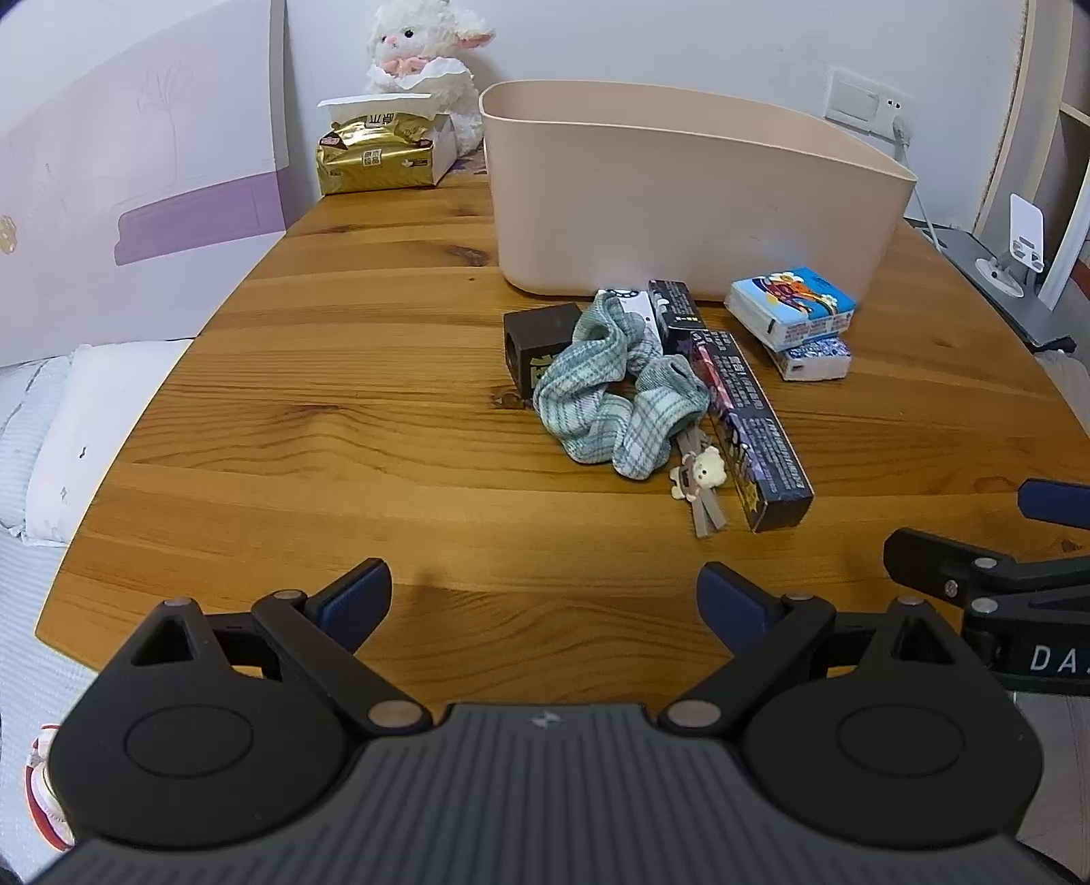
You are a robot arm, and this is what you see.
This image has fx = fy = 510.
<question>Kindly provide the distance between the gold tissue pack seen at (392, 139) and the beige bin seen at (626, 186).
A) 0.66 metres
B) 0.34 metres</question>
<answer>B</answer>
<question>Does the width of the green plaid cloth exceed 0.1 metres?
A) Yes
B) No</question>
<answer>B</answer>
